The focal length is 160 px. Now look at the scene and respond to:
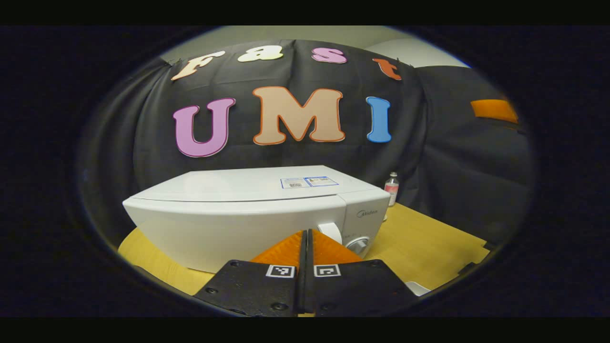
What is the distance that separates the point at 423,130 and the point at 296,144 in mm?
664

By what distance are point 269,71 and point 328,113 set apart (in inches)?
13.63

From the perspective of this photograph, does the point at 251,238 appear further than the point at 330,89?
No

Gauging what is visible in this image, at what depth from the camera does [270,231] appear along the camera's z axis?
154 mm

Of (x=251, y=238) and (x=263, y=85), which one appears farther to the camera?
(x=263, y=85)

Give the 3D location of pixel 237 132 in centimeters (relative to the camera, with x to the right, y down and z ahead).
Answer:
(-26.2, -19.0, 52.2)

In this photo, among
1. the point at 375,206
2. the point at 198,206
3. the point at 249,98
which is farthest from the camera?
the point at 249,98

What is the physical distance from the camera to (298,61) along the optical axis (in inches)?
21.05

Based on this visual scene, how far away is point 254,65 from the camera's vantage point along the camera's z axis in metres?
0.475

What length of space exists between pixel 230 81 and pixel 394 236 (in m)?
0.903

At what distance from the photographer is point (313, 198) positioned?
0.584ft

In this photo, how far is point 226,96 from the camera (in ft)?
1.556

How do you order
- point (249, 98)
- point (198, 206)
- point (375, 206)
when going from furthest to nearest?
point (249, 98) → point (375, 206) → point (198, 206)

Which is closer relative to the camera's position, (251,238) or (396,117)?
(251,238)

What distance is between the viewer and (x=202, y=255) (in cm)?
14.8

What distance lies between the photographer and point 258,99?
1.699ft

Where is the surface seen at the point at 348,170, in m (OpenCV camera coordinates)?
(0.181, -0.024, 0.626)

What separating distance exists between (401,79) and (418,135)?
0.393 m

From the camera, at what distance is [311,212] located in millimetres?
160

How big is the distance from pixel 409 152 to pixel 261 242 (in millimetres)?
794

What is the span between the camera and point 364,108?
0.597m

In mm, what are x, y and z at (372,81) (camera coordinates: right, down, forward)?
(342, -546, 579)

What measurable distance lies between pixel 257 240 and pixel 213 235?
0.054m
